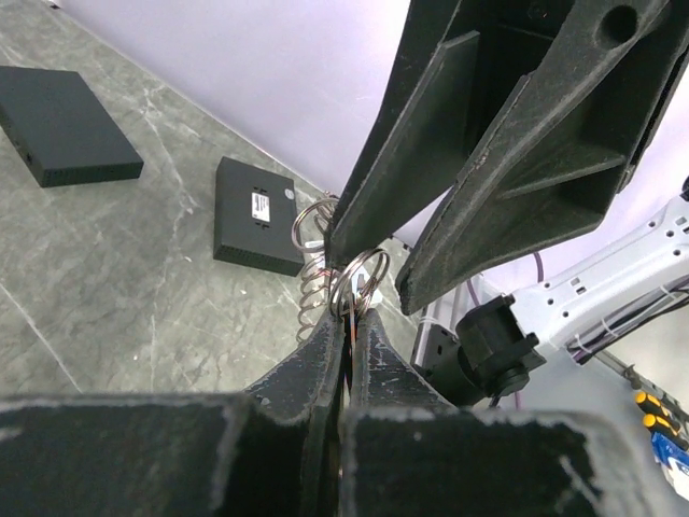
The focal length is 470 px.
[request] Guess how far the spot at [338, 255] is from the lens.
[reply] 130 mm
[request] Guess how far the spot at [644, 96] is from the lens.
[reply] 120 mm
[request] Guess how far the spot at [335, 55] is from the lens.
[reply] 654 mm
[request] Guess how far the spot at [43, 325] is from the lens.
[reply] 386 mm
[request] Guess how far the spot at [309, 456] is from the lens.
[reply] 48 mm
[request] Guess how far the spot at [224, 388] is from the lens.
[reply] 425 mm
